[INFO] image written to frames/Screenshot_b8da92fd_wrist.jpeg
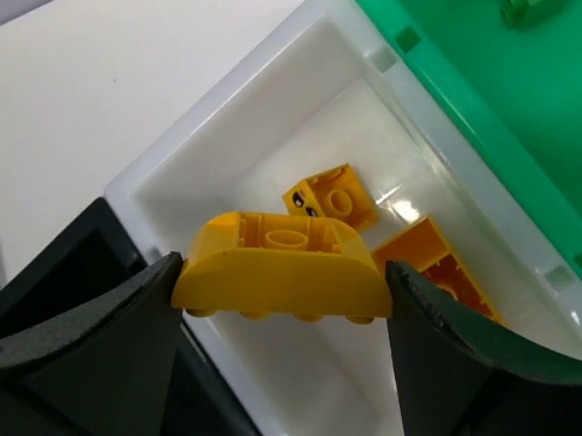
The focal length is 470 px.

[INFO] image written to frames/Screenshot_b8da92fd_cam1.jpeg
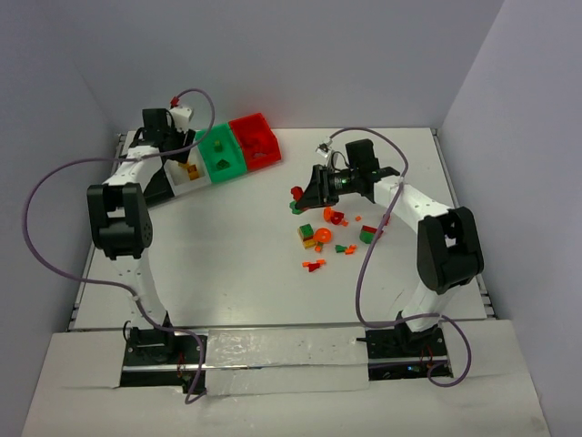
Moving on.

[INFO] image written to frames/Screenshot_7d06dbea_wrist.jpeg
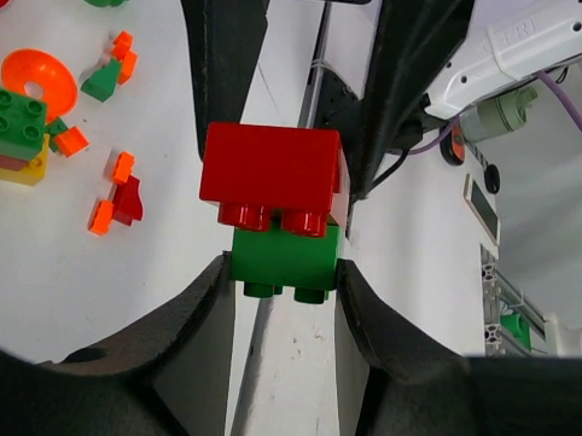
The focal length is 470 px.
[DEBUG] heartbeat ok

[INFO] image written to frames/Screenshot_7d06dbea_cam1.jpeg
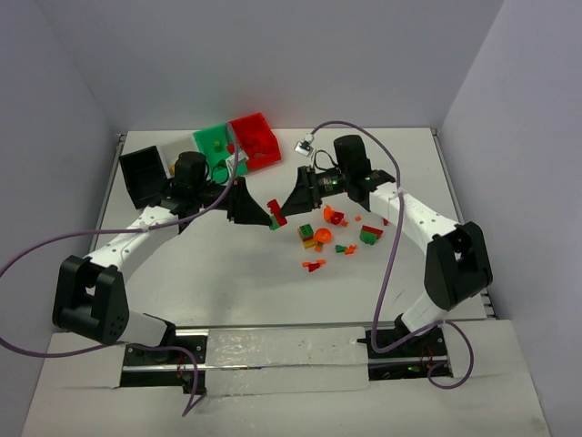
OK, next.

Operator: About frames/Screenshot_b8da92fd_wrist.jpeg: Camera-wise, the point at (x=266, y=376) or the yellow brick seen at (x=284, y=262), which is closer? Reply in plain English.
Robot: Of the point at (x=266, y=376) and the yellow brick seen at (x=284, y=262), the shallower in depth is the yellow brick seen at (x=284, y=262).
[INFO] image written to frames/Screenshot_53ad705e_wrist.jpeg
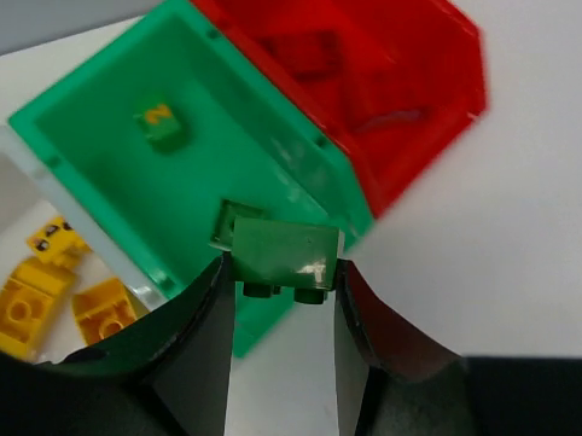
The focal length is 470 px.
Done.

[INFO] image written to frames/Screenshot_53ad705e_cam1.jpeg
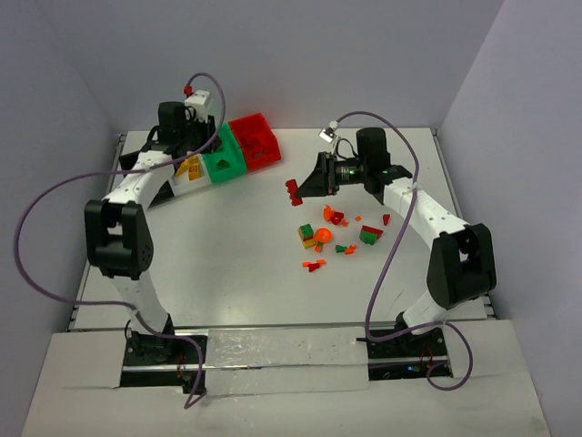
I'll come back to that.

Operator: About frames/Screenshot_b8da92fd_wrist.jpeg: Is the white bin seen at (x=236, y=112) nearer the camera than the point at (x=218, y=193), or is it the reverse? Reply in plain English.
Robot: The nearer to the camera, of the white bin seen at (x=236, y=112) and the point at (x=218, y=193), is the white bin seen at (x=236, y=112).
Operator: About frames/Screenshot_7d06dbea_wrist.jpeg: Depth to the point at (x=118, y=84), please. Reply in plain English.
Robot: Along the camera's viewing axis, the point at (x=118, y=84) is 38.9 centimetres out.
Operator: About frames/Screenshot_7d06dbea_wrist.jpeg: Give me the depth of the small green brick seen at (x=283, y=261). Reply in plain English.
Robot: The estimated depth of the small green brick seen at (x=283, y=261) from the camera is 13.2 centimetres.
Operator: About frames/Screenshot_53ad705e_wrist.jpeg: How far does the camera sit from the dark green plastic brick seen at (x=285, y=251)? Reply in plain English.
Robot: The estimated depth of the dark green plastic brick seen at (x=285, y=251) from the camera is 13.0 centimetres.
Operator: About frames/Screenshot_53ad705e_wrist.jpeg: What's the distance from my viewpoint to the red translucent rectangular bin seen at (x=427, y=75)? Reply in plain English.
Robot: By my estimate, the red translucent rectangular bin seen at (x=427, y=75) is 31.9 centimetres from the camera.
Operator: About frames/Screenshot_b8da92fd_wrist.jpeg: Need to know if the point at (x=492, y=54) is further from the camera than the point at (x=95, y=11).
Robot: nope
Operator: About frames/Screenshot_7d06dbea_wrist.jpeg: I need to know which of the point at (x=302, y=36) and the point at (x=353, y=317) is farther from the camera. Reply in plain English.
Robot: Comparing the point at (x=302, y=36) with the point at (x=353, y=317), the object at greater depth is the point at (x=302, y=36).
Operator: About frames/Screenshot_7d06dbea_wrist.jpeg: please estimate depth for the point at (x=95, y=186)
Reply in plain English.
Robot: From where the picture was taken, the point at (x=95, y=186) is about 35.2 centimetres away.
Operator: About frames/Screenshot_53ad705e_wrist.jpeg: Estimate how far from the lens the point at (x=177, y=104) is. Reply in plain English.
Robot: Along the camera's viewing axis, the point at (x=177, y=104) is 33.0 centimetres out.
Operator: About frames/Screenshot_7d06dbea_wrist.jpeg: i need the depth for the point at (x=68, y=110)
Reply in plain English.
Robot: The point at (x=68, y=110) appears at a camera distance of 32.2 centimetres.
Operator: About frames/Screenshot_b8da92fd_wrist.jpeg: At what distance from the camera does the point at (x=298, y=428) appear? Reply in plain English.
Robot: The depth of the point at (x=298, y=428) is 18.1 centimetres.
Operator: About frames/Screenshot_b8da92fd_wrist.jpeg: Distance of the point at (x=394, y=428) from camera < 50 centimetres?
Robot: yep
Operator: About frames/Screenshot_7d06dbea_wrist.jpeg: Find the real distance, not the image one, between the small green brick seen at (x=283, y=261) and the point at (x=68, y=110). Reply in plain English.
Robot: From the small green brick seen at (x=283, y=261) to the point at (x=68, y=110) it is 25.6 centimetres.
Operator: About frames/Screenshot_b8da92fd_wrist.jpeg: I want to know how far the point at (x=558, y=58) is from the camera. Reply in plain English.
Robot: The distance between the camera and the point at (x=558, y=58) comes out to 20.4 centimetres.
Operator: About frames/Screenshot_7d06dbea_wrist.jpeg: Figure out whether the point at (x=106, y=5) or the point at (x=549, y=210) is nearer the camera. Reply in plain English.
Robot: Of the point at (x=549, y=210) and the point at (x=106, y=5), the lower depth value goes to the point at (x=106, y=5).
